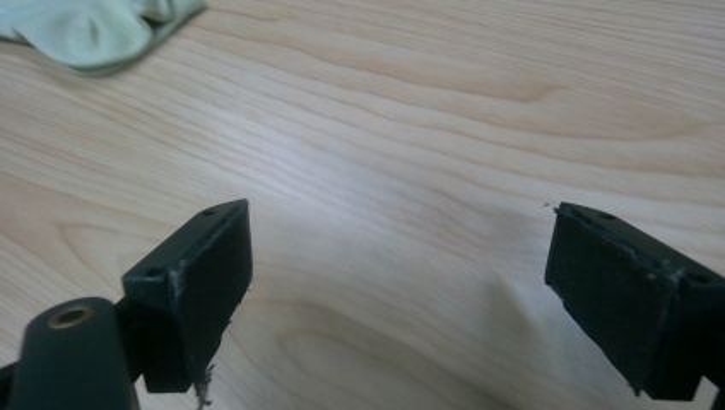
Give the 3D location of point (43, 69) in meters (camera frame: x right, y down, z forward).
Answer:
(-0.158, -0.067, 0.183)

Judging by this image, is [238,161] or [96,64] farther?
[96,64]

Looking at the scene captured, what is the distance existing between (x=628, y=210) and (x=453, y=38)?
4.02 inches

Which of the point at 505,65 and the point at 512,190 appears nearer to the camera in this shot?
the point at 512,190

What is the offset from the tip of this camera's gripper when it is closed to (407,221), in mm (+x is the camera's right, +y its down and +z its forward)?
(7, -1, 17)

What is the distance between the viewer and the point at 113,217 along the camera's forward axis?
0.14 meters

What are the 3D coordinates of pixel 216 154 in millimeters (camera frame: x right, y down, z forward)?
(-58, -20, 149)

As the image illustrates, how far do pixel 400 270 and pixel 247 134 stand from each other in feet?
0.28

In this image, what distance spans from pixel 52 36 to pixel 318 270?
170 mm

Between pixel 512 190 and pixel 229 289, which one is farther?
pixel 512 190

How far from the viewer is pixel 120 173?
0.488 ft

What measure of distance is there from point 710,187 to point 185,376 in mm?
167

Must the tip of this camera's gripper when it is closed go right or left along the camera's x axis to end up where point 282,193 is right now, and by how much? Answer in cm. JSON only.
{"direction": "left", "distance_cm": 3.8}

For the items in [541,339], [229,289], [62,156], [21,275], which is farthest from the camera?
[62,156]

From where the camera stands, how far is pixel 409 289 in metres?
0.12

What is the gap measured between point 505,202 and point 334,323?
7.1cm

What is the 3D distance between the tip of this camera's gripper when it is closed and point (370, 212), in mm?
21

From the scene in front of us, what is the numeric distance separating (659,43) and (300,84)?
156 millimetres

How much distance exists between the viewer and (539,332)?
0.11m

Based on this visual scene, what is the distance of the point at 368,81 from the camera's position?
0.16 m

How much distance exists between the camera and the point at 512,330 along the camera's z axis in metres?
0.11

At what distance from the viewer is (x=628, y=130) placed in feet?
0.46

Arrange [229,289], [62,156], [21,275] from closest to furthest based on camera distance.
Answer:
[229,289], [21,275], [62,156]

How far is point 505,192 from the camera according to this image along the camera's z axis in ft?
0.43

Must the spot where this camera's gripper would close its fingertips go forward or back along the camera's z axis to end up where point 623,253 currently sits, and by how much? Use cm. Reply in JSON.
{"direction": "back", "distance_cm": 4.3}

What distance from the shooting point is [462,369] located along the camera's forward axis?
0.11 metres

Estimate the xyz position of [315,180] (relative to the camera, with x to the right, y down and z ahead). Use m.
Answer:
(-0.017, -0.009, 0.140)
